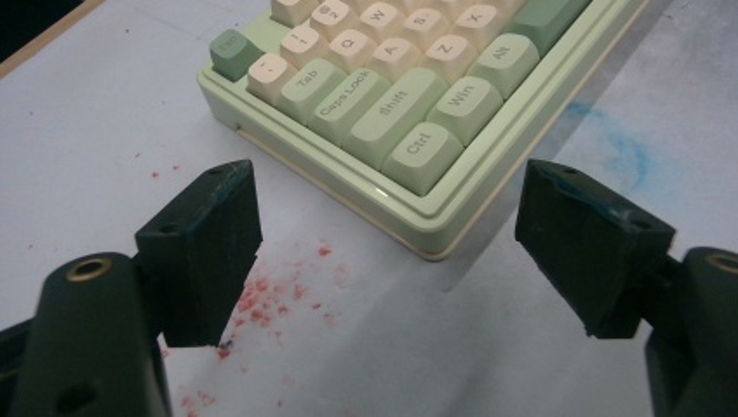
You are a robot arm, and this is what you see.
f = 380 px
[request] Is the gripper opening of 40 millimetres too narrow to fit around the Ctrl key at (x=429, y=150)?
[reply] no
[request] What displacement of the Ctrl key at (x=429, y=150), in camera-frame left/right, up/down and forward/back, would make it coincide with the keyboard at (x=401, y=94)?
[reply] left by 8 millimetres / up by 22 millimetres / forward by 14 millimetres
